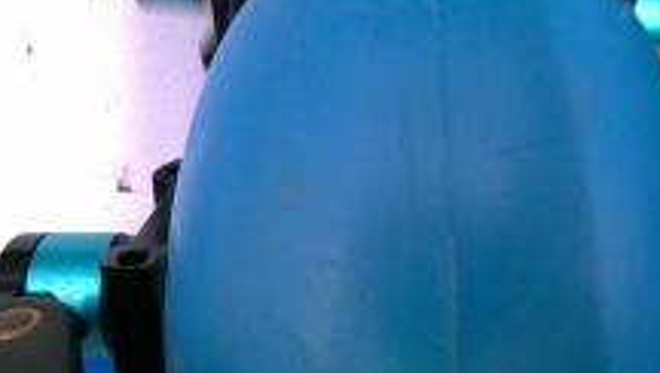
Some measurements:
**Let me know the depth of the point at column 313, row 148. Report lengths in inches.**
3

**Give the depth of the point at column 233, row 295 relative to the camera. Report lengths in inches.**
3

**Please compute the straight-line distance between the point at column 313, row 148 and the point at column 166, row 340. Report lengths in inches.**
1

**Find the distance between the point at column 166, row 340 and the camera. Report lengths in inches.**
3

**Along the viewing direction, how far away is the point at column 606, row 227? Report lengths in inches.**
3

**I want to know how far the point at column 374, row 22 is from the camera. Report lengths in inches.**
3

